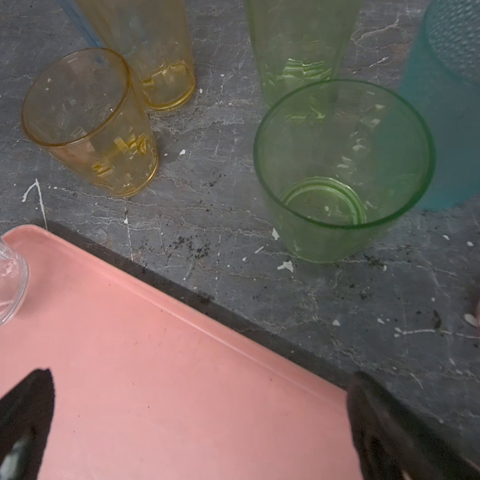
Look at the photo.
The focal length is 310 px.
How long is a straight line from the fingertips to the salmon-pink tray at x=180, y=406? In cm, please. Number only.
13.2

